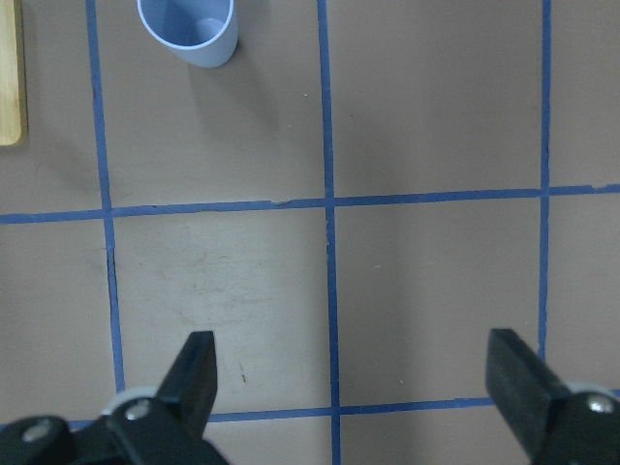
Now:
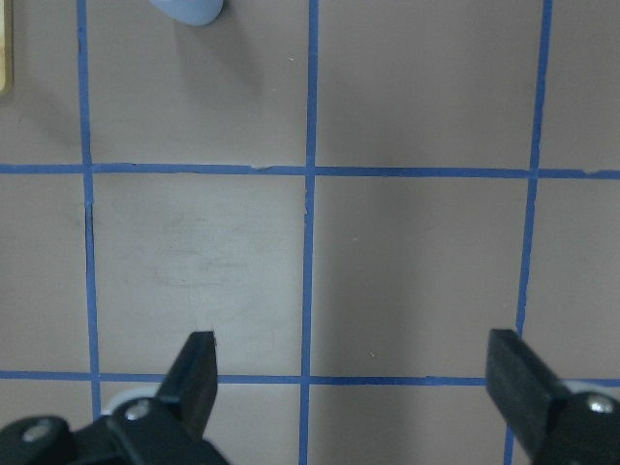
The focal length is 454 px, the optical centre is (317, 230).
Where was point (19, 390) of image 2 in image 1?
hidden
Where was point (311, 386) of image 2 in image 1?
[342, 416]
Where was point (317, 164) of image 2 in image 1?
[336, 195]
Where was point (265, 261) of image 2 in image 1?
[290, 293]
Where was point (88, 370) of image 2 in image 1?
hidden
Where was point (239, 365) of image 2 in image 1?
[269, 400]
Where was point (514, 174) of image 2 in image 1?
[526, 194]
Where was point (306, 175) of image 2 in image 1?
[326, 207]
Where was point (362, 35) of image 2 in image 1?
[373, 68]
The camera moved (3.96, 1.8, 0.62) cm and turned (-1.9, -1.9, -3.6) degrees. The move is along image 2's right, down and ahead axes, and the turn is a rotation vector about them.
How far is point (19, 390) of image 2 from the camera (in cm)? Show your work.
Same point in image 1: hidden, so can't triangulate
Estimated depth: about 51.6 cm
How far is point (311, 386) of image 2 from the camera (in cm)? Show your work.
Same point in image 1: (342, 416)
Lens distortion: small
With the camera's turn undone = (342, 416) rotated by (1.9, 1.9, 3.6) degrees = (346, 401)
Shift in x = 346 - 311 = 35 px
Pixels from centre = 346 - 317 = 29 px
Depth = (focal length * move right - pixels from centre * move ahead) / shift = (454 * 3.96 - 29 * 0.62) / 35 = (1797.84 - 17.98) / 35 = 1779.86 / 35 = 50.9 cm
